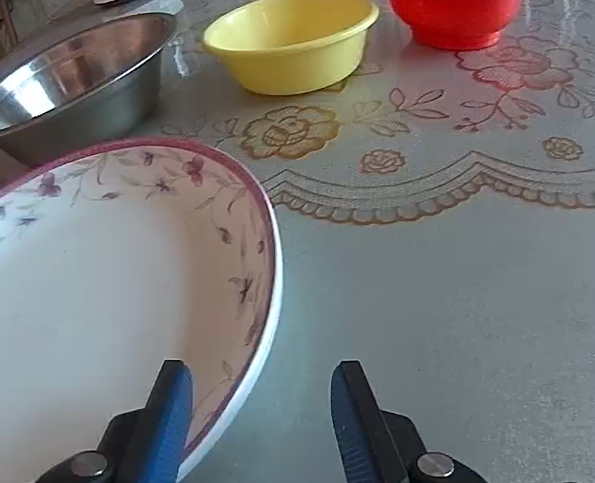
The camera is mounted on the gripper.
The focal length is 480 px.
What's the distance from my viewpoint to the spot at 146,241?

21.3 cm.

Work out whether the spot at 334,273 or the spot at 19,266 is the more distant one.

The spot at 19,266.

Let me know how far beyond the spot at 259,432 the spot at 366,61 sits along the viewing direction.

16.8 cm.

How far off is the spot at 263,380 from whoever took this picture?

15.8 cm.

Please tell me the depth of the spot at 118,226 as seen from the camera.

22.3 cm.

